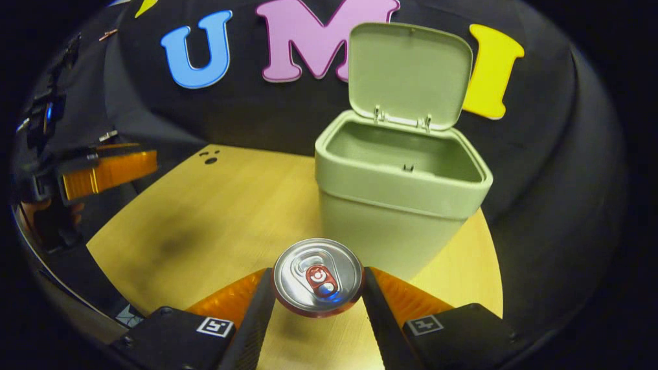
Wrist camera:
1. depth from camera for point [283, 262]
Use a full sentence.
From where the picture was taken, point [283, 262] is about 12.9 cm away.
2. Straight-line distance, point [381, 135] to point [293, 252]? Use a full sentence.
The vector from point [381, 135] to point [293, 252] has a length of 29.8 cm.
3. how far apart point [445, 59] and point [351, 247]
Use a full sentence.
Measured point to point, point [445, 59] and point [351, 247] are 34.8 cm apart.
4. What's the z-distance of point [248, 140] from the camera? Use a full sentence.
From the viewpoint of this photo, point [248, 140] is 72.2 cm away.
5. Tell me the distance from the camera to point [445, 59]. Tell me briefly.
The depth at point [445, 59] is 22.1 cm.
6. Relative to the camera, is point [209, 141] farther off than point [293, 252]?
yes
